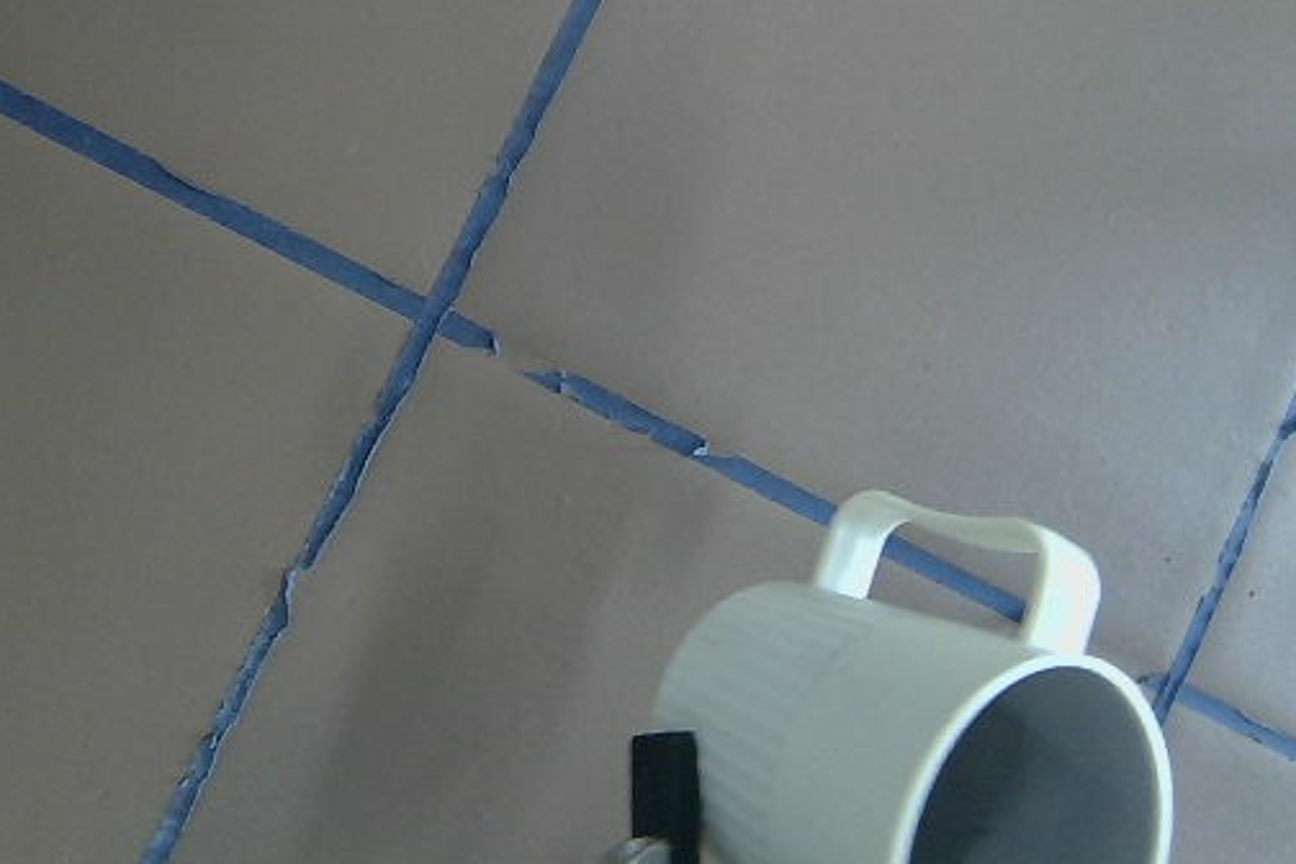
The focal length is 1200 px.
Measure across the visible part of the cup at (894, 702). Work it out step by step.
Actual span: about 12.2 cm
Opposite edges: (657, 702), (1145, 702)
Span in the image = 1145 - 657 = 488 px
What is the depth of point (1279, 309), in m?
0.56
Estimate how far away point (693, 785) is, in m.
0.30
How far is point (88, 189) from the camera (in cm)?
40.7
